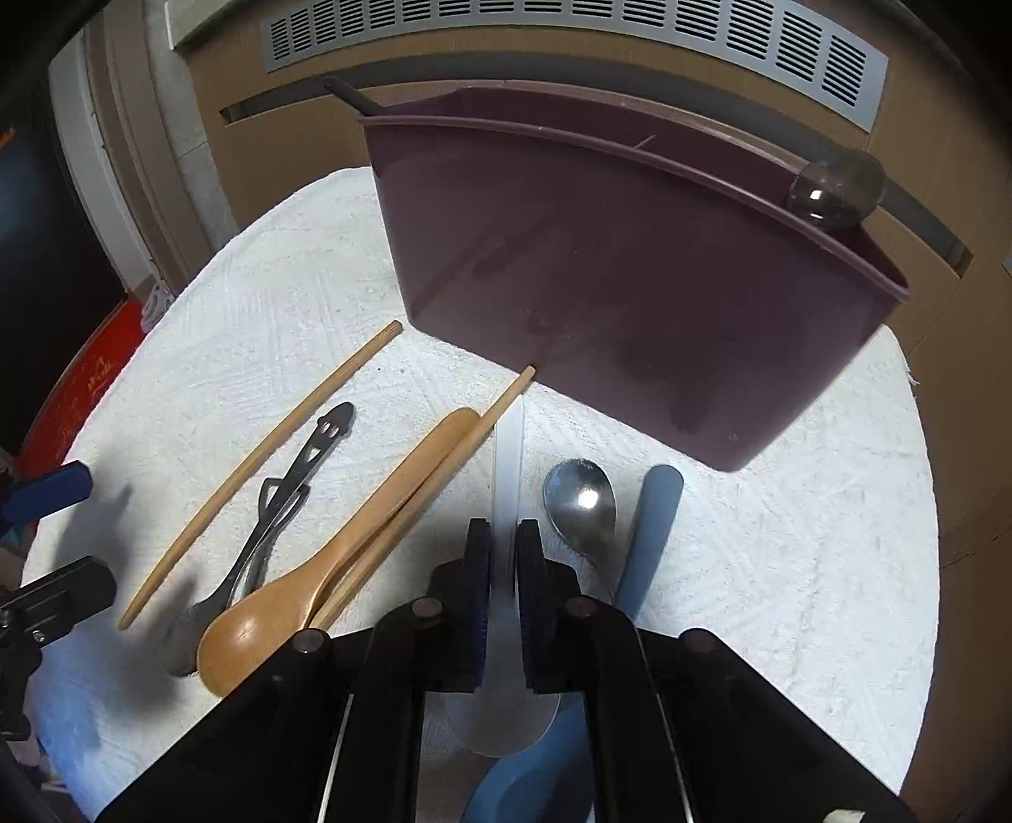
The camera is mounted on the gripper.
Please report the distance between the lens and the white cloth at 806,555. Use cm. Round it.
12 cm.
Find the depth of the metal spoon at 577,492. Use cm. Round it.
13 cm.
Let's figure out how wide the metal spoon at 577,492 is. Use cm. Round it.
2 cm.
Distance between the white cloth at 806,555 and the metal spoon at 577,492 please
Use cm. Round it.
11 cm.
